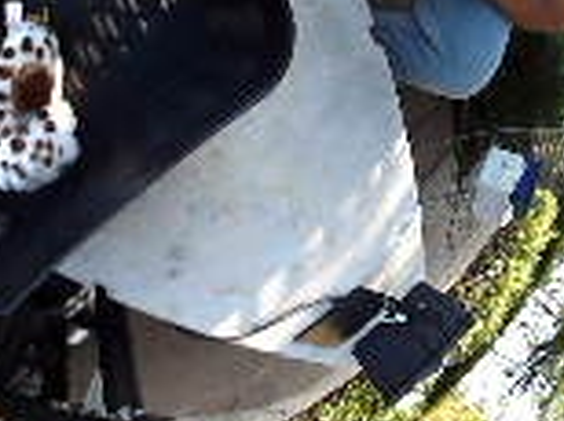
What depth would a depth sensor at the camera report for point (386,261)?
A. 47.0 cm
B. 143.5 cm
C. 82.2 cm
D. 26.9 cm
C
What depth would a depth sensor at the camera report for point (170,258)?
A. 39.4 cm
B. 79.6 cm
A
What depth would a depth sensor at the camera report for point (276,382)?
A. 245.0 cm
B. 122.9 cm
A
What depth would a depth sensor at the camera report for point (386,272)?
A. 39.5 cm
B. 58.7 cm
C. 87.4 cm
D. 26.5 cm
C
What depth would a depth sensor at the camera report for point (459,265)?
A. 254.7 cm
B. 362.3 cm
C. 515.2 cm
B
